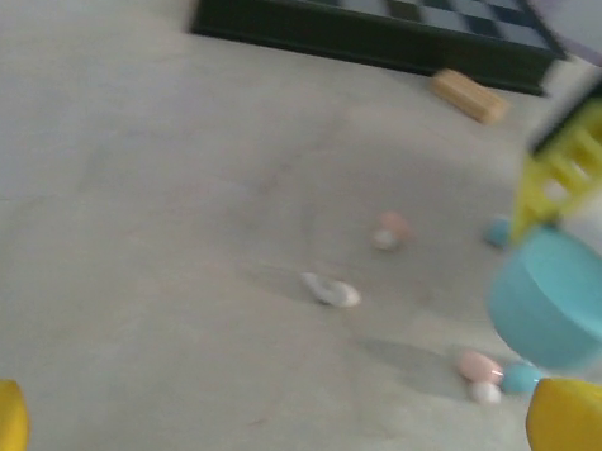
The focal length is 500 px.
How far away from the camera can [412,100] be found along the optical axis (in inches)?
17.52

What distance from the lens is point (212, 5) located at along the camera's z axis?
429 mm

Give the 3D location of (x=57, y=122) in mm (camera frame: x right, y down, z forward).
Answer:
(-167, -71, 331)

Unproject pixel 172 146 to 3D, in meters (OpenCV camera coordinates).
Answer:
(-0.089, -0.055, 0.340)

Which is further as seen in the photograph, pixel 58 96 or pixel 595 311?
pixel 58 96

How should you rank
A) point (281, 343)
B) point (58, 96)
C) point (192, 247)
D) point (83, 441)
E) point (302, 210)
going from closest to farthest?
1. point (83, 441)
2. point (281, 343)
3. point (192, 247)
4. point (302, 210)
5. point (58, 96)

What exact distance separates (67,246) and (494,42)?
1.340 feet

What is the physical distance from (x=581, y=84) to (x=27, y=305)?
1.842 feet

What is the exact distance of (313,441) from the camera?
0.228 m

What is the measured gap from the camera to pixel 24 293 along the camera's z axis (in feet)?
0.799

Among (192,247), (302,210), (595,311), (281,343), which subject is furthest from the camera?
(302,210)

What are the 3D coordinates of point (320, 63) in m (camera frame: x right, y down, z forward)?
(0.017, -0.148, 0.455)

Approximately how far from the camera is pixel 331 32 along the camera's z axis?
45.3cm

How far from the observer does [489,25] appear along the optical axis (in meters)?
0.488

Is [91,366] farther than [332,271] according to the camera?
No

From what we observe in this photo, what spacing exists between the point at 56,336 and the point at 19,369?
2.1cm

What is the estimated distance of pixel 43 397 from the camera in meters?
0.213

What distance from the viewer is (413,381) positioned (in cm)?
26.0

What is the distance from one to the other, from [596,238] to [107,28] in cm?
42.7

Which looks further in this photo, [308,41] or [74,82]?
[308,41]

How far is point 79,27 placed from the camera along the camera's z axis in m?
0.414

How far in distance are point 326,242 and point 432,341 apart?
84 millimetres

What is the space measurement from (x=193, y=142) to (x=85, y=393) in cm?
18.6
